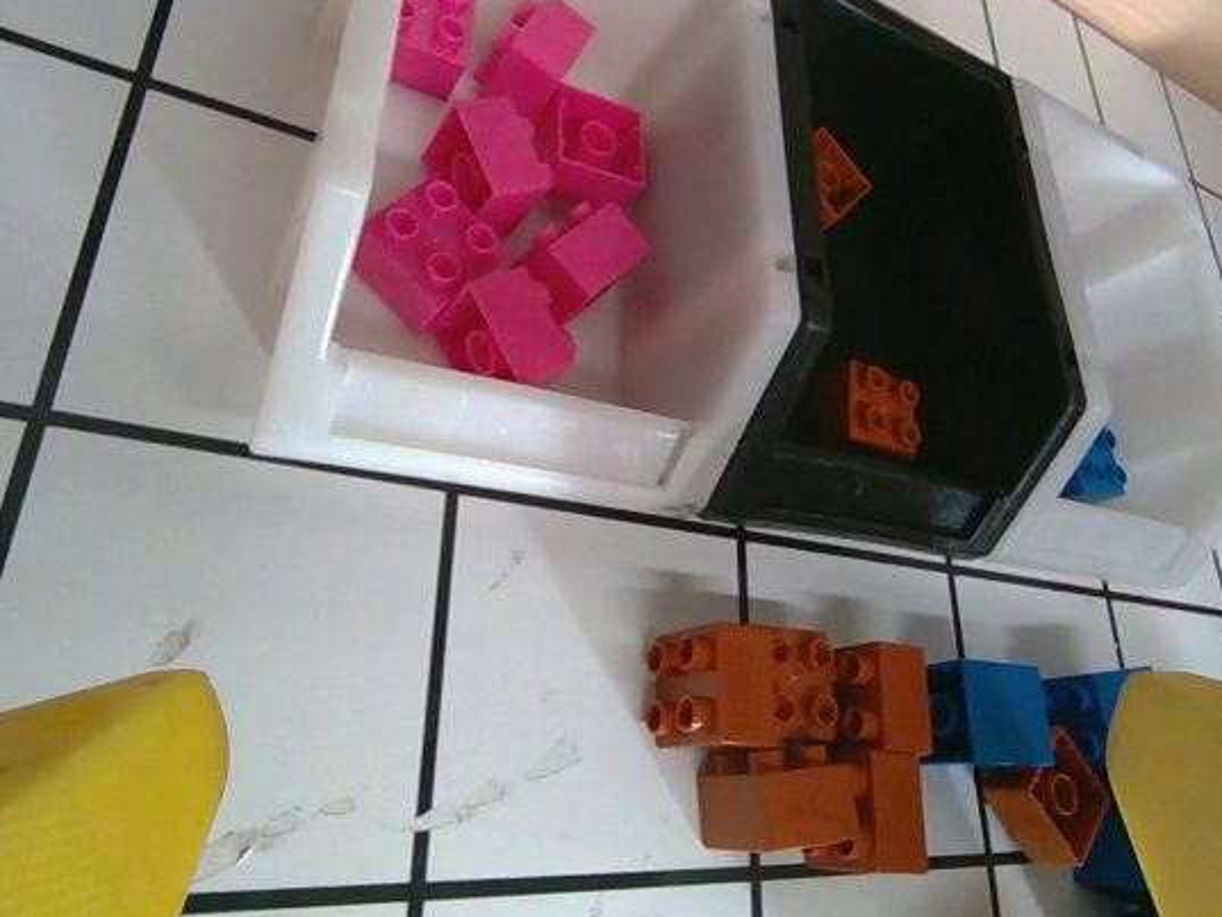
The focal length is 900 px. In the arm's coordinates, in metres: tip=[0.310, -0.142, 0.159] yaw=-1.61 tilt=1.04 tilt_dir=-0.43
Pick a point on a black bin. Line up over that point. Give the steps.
Black bin: pixel (952, 178)
Where the gripper would land: (307, 776)
Error right in the image ~ 0.194 m
Error up in the image ~ 0.218 m
Image right, in the arm's axes = (cos(yaw), sin(yaw)) = (cos(-1.61), sin(-1.61)) = (-0.039, -0.999)
Image up, in the arm's axes = (-sin(yaw), cos(yaw)) = (0.999, -0.039)
Move = error right * image right + error up * image up = 0.194 * (-0.039, -0.999) + 0.218 * (0.999, -0.039) = (0.210, -0.202) m
Goal = tip + move = (0.310, -0.142) + (0.210, -0.202) = (0.520, -0.344) m
Length of the move = sqrt(0.210**2 + (-0.202)**2) = 0.291 m
Lined up to begin with (within 0.02 m)? 0.291 >= 0.02, so no
